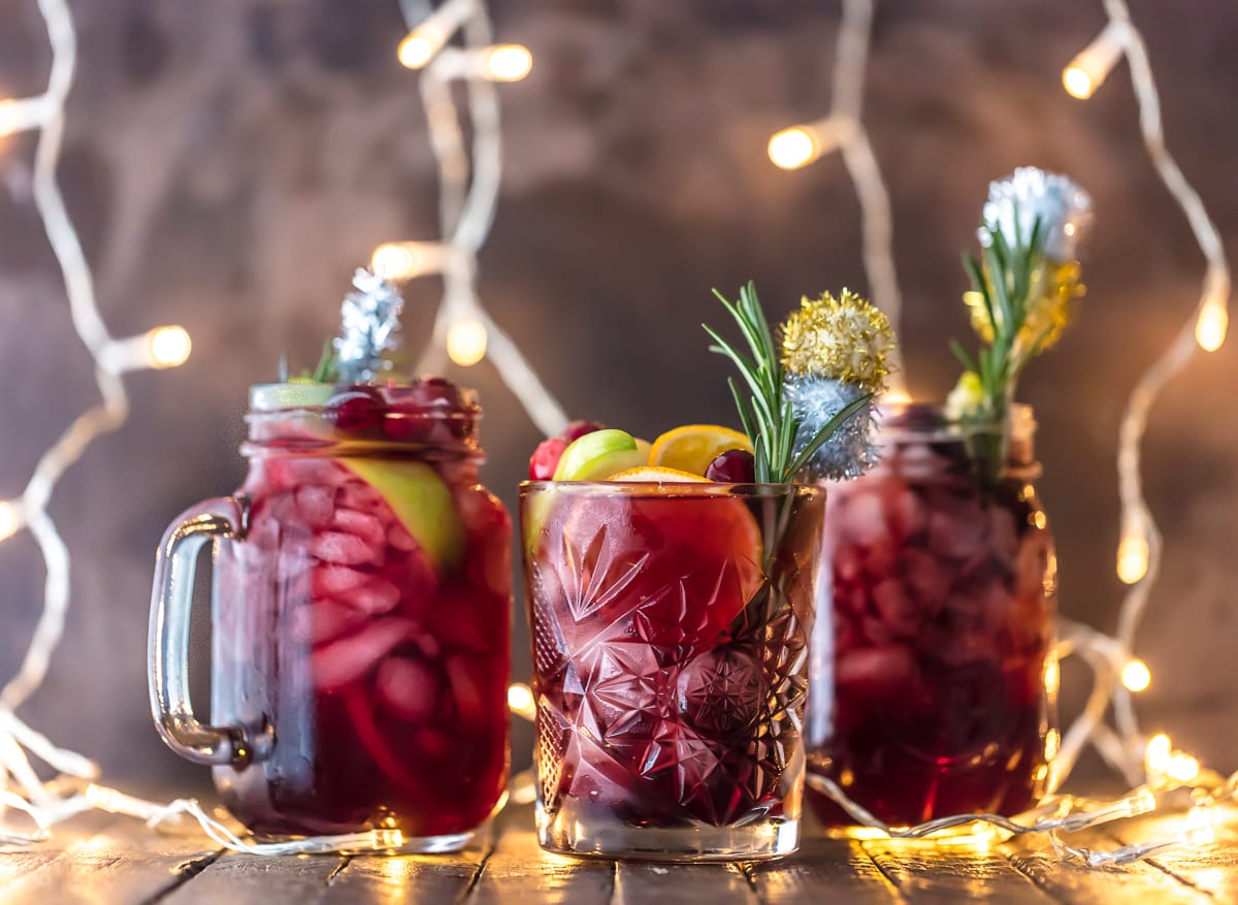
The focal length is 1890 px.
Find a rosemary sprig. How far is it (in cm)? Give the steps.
Location: (768, 395)
Opposite edges: (718, 291), (797, 472)
Size in the image = sqrt((797 - 718)**2 + (472 - 291)**2) = 197 px
Physical size ~ 5.5 cm
Distance from the camera = focal length * physical size / size in the image = 1890 * 5.5 / 197 = 52.8 cm
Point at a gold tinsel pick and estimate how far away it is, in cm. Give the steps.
Location: (838, 341)
Opposite edges: (780, 328), (889, 352)
Size in the image = sqrt((889 - 780)**2 + (352 - 328)**2) = 112 px
Physical size ~ 3.1 cm
Distance from the camera = focal length * physical size / size in the image = 1890 * 3.1 / 112 = 52.3 cm
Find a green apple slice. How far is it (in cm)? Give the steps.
Location: (419, 506)
Opposite edges: (377, 459), (463, 556)
Size in the image = sqrt((463 - 377)**2 + (556 - 459)**2) = 130 px
Physical size ~ 3.7 cm
Distance from the camera = focal length * physical size / size in the image = 1890 * 3.7 / 130 = 53.8 cm
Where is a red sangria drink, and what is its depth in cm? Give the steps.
Location: (361, 617)
Opposite edges: (361, 386), (361, 829)
Size in the image = 829 - 386 = 443 px
Physical size ~ 12.5 cm
Distance from the camera = focal length * physical size / size in the image = 1890 * 12.5 / 443 = 53.3 cm
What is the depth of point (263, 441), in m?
0.553
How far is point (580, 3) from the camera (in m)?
0.661
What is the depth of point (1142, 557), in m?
0.654
